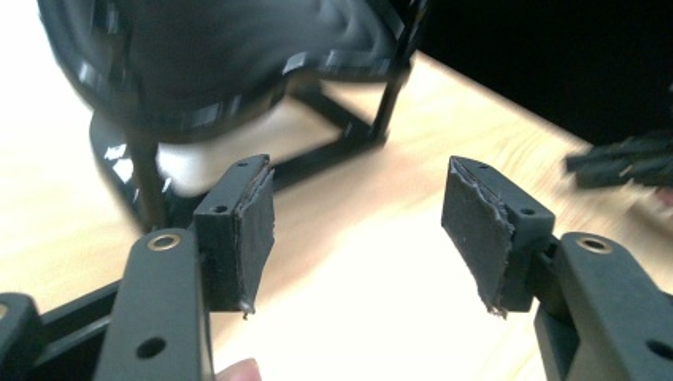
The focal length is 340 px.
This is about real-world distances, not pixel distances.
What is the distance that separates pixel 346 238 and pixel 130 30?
7.70 inches

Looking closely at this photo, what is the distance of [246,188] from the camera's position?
8.9 cm

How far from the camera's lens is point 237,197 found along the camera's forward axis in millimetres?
83

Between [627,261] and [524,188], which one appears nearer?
[627,261]

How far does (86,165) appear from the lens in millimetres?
287

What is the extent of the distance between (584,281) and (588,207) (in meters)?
0.399

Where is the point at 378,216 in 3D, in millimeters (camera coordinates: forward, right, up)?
(304, 39, -24)

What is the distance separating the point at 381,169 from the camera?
359 millimetres

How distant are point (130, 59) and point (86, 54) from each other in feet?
0.110

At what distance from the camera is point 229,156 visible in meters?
0.330

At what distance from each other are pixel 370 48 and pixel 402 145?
0.124 m

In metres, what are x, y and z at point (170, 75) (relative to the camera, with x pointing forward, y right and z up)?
(0.207, -0.099, 0.069)

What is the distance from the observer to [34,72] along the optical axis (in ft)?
1.208

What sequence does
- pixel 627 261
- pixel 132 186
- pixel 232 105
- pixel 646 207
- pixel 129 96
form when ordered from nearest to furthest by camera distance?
pixel 627 261 → pixel 129 96 → pixel 232 105 → pixel 132 186 → pixel 646 207

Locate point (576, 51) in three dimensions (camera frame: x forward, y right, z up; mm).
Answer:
(616, 438, 251)

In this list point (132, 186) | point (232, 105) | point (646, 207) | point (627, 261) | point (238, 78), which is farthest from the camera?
point (646, 207)

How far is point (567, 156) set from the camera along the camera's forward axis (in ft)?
1.227

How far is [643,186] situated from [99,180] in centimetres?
47.8

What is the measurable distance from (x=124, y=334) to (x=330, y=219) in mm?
242

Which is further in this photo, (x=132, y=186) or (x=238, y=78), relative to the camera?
(x=132, y=186)

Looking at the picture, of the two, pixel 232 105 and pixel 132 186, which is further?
pixel 132 186

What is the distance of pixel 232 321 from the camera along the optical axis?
21.2 centimetres

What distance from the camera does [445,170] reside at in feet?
1.244
